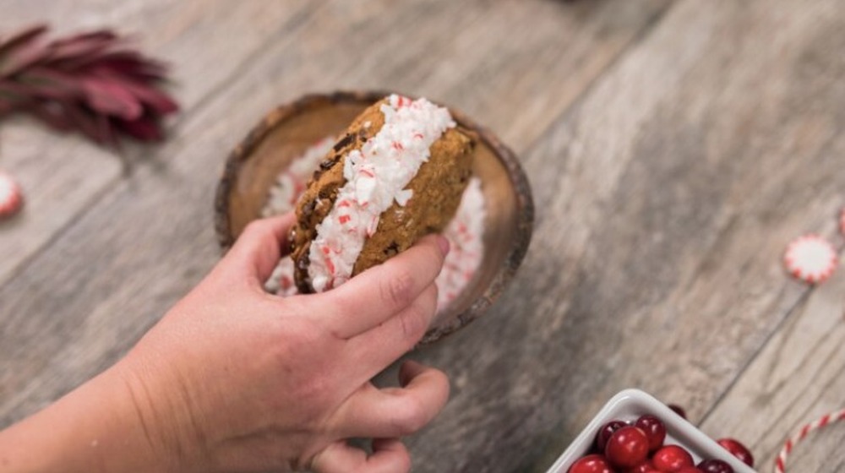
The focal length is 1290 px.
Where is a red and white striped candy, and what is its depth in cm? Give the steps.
Location: (810, 258)
Opposite edges: (784, 254), (836, 263)
Size in pixels = sqrt((836 - 784)^2 + (263 - 254)^2) = 53 px
True size ≈ 2.6 cm
Distance from the camera = focal length * true size / size in pixels = 1290 * 2.6 / 53 = 63.3 cm
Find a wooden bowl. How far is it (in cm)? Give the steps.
Location: (334, 120)
Opposite edges: (237, 145), (529, 239)
Size in pixels = sqrt((529 - 237)^2 + (239 - 145)^2) = 307 px
True size ≈ 14.0 cm
Distance from the camera = focal length * true size / size in pixels = 1290 * 14.0 / 307 = 58.8 cm
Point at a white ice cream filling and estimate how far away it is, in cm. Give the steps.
Location: (374, 186)
Opposite edges: (312, 285), (427, 101)
Size in pixels = sqrt((427 - 312)^2 + (285 - 101)^2) = 217 px
True size ≈ 8.8 cm
Distance from the camera = focal length * true size / size in pixels = 1290 * 8.8 / 217 = 52.3 cm
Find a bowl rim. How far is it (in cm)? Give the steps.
Location: (371, 98)
Opposite edges: (242, 141), (528, 240)
Size in pixels = sqrt((528 - 242)^2 + (240 - 141)^2) = 303 px
True size ≈ 13.5 cm
Distance from the camera = focal length * true size / size in pixels = 1290 * 13.5 / 303 = 57.5 cm
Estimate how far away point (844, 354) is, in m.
0.602
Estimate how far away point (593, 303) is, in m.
0.619
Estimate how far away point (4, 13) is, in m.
0.703
